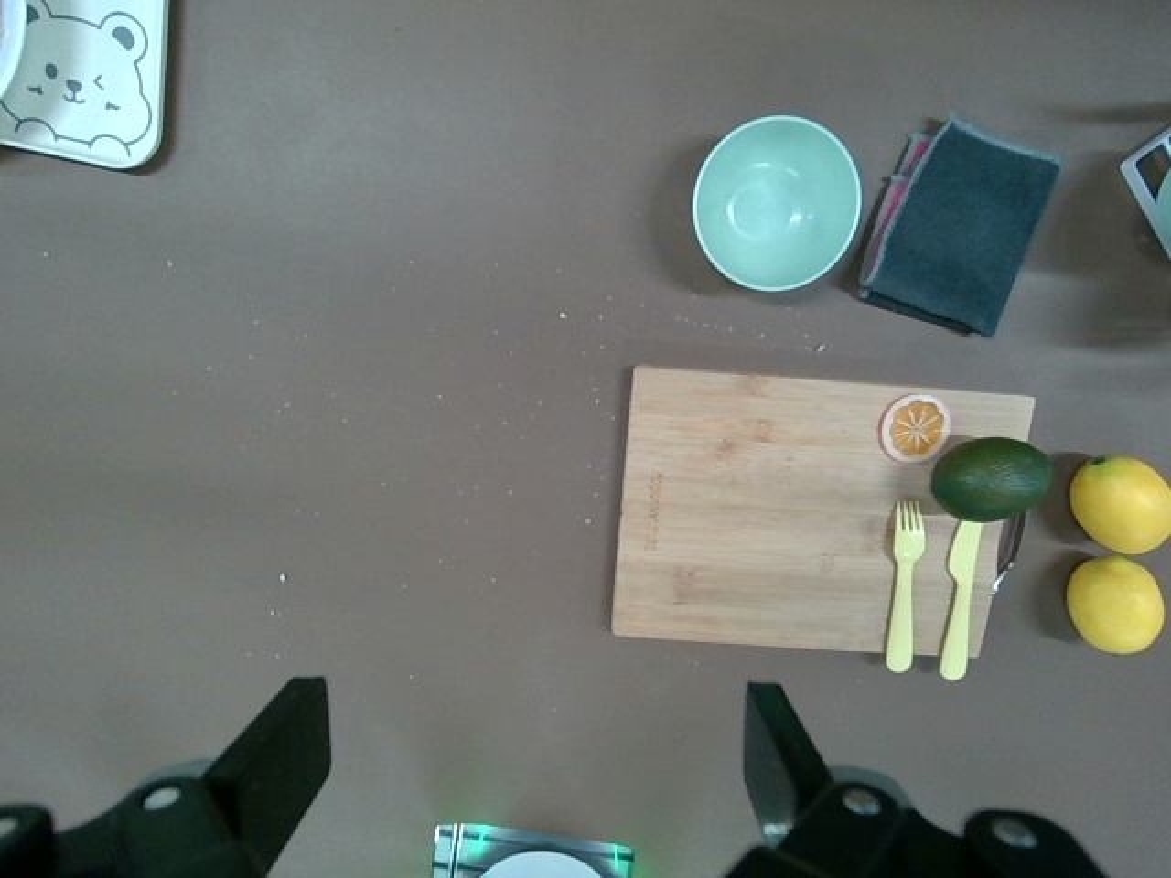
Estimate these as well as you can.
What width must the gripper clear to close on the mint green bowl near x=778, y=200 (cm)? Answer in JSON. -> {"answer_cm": 11.6}
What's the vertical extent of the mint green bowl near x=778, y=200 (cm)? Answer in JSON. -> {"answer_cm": 4.9}
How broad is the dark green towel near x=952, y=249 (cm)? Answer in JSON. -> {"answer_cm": 10.9}
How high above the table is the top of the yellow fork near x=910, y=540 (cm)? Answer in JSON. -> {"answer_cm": 2.4}
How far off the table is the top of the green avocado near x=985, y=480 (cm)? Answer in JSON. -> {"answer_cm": 7.5}
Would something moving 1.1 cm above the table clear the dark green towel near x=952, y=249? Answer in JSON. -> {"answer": false}
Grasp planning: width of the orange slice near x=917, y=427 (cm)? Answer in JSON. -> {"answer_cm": 5.7}
